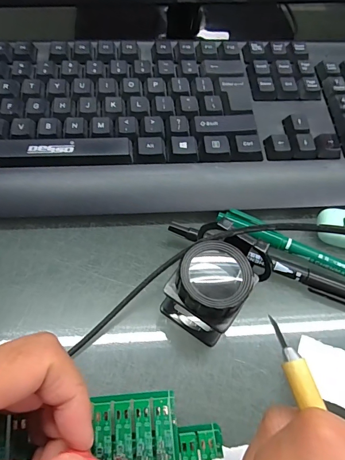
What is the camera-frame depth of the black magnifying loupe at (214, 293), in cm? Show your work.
Edges: (235, 247), (181, 327)
True size across the view ≈ 5.5 cm
Apparent size = √((235 − 181)² + (327 − 247)²) = 97 px
Focal length ≈ 350 px
Distance from the camera = focal length × true size / apparent size = 350 × 5.5 / 97 = 19.8 cm
